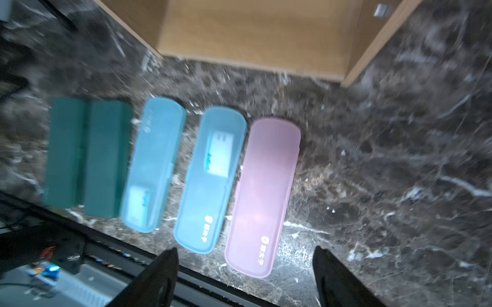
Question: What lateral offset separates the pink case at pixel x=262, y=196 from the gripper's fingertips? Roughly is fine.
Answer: 27 millimetres to the right.

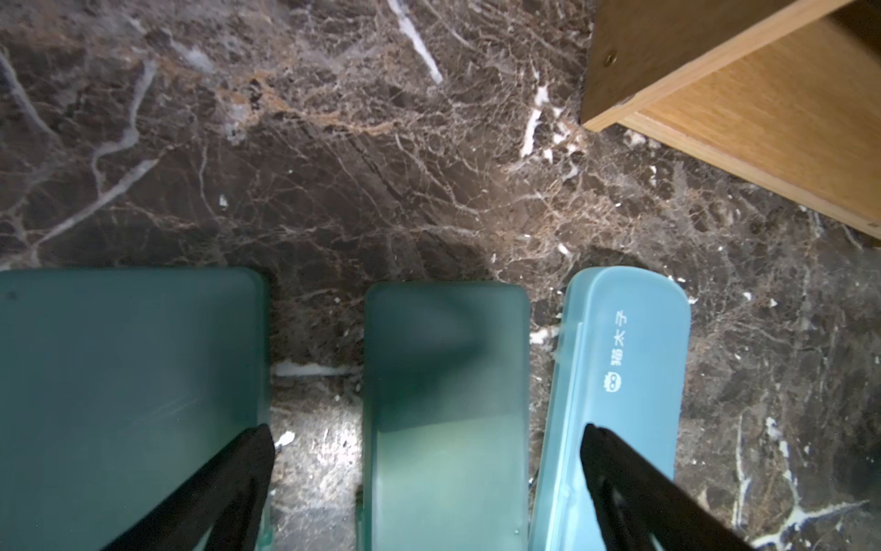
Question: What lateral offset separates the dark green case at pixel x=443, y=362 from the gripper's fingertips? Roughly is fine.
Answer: 4 millimetres to the right.

